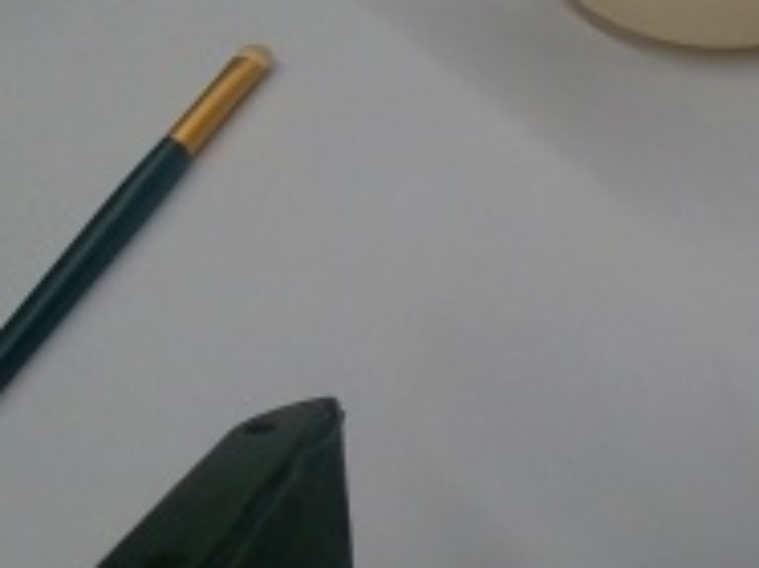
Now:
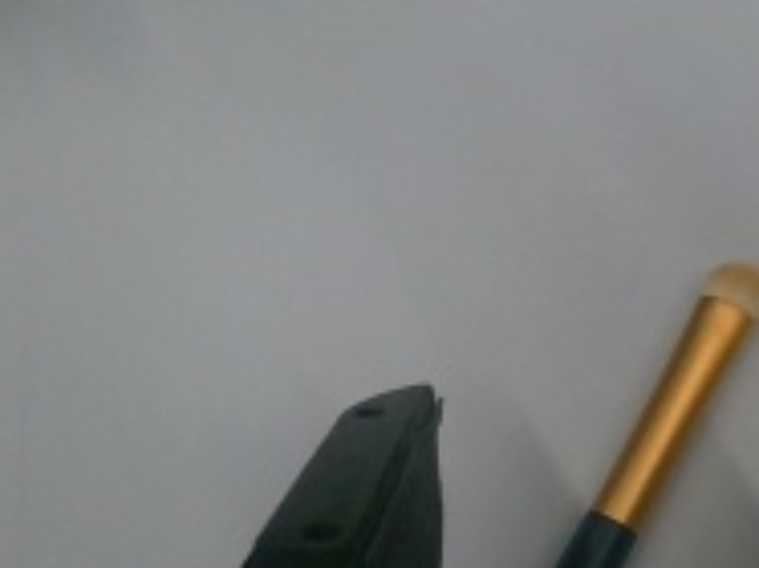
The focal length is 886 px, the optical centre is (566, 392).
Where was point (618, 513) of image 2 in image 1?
[179, 141]
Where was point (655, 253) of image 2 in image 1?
[215, 52]
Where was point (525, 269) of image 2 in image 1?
[139, 66]
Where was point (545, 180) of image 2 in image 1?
[154, 31]
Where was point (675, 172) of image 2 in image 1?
[229, 20]
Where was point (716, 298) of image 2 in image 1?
[241, 56]
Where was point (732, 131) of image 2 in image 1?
[262, 2]
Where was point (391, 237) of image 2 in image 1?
[61, 63]
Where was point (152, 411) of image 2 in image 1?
out of view
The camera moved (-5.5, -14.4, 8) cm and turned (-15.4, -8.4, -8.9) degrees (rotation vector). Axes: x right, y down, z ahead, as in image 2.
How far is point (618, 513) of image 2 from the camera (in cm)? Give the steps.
In image 1: (179, 141)
Lens distortion: small
With the camera's turn undone = (179, 141) rotated by (15.4, 8.4, 8.9) degrees = (352, -177)
Shift in y = -177 - 513 = -690 px
Pixels from centre = -177 - 392 = -569 px
Depth = (focal length · move down - pixels from centre · move ahead) / shift = (886 · (-14.4) - (-569) · 8) / (-690) = (-12758.4 - (-4552)) / (-690) = -8206.4 / (-690) = 11.9 cm
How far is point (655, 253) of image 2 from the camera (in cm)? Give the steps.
In image 1: (215, 52)
Lens distortion: small
With the camera's turn undone = (215, 52) rotated by (15.4, 8.4, 8.9) degrees = (396, -285)
Shift in y = -285 - 253 = -538 px
Pixels from centre = -285 - 392 = -677 px
Depth = (focal length · move down - pixels from centre · move ahead) / shift = (886 · (-14.4) - (-677) · 8) / (-538) = (-12758.4 - (-5416)) / (-538) = -7342.4 / (-538) = 13.6 cm
